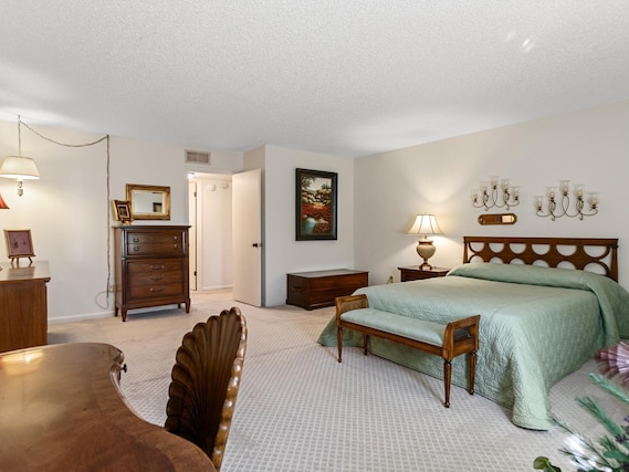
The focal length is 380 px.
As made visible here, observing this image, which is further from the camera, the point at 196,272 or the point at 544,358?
the point at 196,272

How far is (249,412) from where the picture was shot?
2359mm

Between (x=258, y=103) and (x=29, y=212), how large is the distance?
306 centimetres

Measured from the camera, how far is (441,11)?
7.11ft

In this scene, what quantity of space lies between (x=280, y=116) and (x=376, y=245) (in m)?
2.84

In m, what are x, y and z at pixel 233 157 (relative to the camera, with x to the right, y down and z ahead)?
(-1.28, -1.25, 5.95)

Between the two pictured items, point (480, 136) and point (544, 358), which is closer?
point (544, 358)

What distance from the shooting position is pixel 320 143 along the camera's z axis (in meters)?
5.38

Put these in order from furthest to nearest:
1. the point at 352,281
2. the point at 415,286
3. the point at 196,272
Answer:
1. the point at 196,272
2. the point at 352,281
3. the point at 415,286

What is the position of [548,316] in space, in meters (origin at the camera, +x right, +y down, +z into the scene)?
(1.65, 0.57, 2.68)

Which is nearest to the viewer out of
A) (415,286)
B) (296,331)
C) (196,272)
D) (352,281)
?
(415,286)

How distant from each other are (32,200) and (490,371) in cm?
504

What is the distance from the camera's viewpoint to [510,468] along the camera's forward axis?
1.84 m

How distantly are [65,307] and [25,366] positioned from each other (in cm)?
407

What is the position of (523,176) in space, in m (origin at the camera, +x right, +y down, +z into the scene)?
(2.38, -0.68, 4.34)

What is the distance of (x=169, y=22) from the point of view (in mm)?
2249

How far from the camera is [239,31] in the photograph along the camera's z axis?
236 cm

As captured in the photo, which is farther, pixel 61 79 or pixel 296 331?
pixel 296 331

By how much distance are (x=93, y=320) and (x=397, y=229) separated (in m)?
4.35

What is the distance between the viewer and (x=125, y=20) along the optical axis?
7.28 ft

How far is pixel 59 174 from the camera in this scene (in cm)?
454

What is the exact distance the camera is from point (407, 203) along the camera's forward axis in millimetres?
5626

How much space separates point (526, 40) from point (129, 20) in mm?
2502
